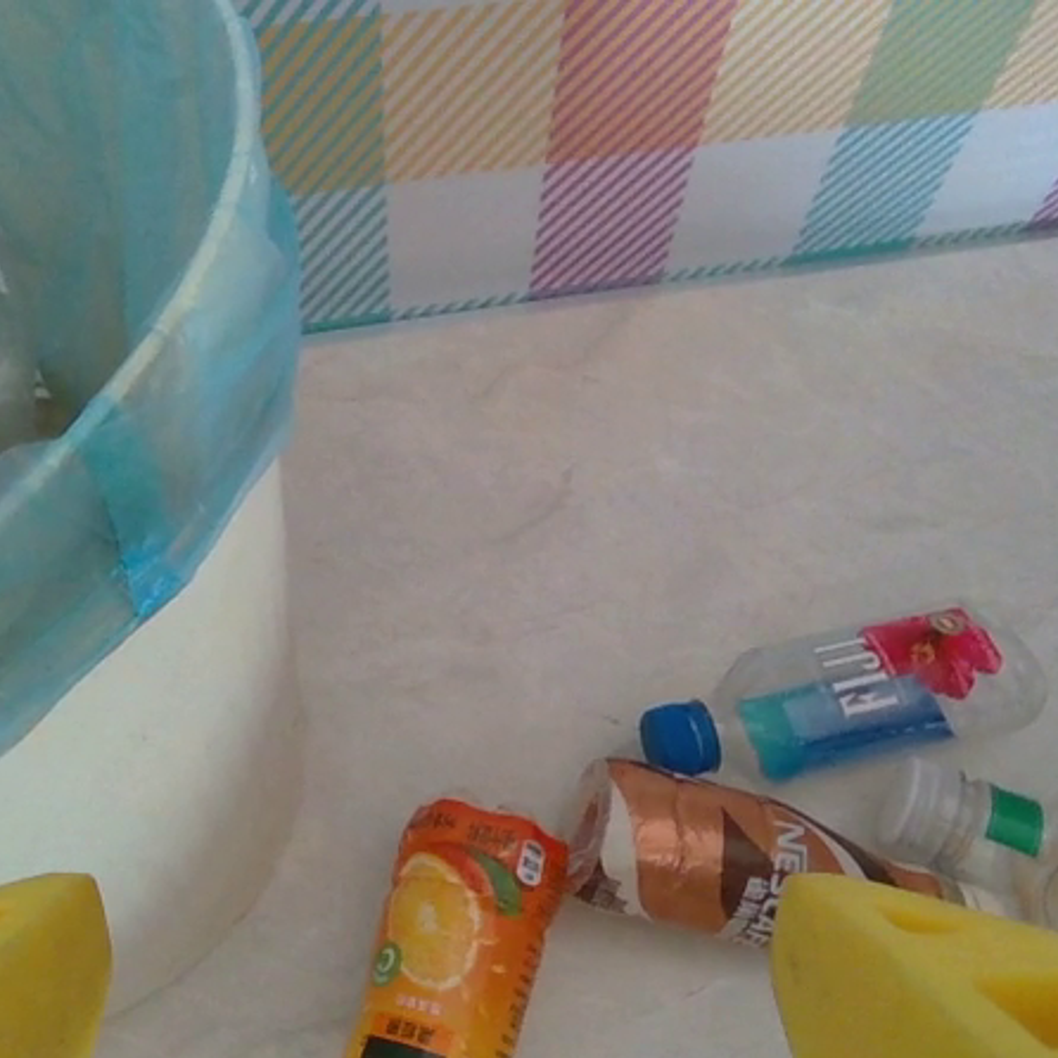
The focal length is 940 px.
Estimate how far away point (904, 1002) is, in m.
0.069
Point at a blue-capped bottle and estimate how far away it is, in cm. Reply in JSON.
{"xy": [874, 689], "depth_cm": 36.9}
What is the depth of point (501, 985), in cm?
31.2
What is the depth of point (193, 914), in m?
0.310
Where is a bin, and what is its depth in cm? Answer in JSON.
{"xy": [198, 715], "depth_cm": 22.4}
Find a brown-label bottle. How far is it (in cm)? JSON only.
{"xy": [708, 850], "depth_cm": 32.8}
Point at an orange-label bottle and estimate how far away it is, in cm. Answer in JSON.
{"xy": [442, 952], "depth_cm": 31.2}
